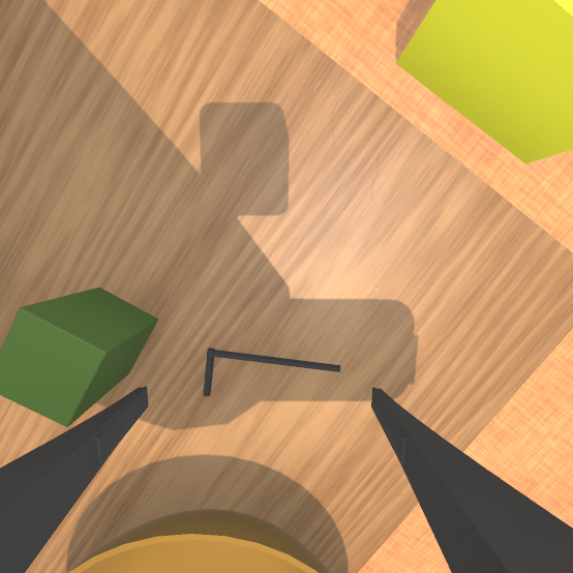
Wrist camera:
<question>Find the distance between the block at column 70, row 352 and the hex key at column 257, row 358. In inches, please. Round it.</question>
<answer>They're about 3 in apart.</answer>
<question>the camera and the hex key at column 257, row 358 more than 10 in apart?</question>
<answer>no</answer>
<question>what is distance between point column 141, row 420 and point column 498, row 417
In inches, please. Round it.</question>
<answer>8 in or so.</answer>
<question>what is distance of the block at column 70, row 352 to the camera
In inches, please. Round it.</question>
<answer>Depth: 4 in.</answer>
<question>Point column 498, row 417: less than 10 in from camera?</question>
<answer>yes</answer>
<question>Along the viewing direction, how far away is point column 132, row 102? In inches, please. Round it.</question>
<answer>Roughly 5 in.</answer>
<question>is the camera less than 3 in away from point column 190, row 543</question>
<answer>no</answer>
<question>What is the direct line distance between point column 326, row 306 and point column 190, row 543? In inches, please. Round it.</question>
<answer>approx 6 in</answer>
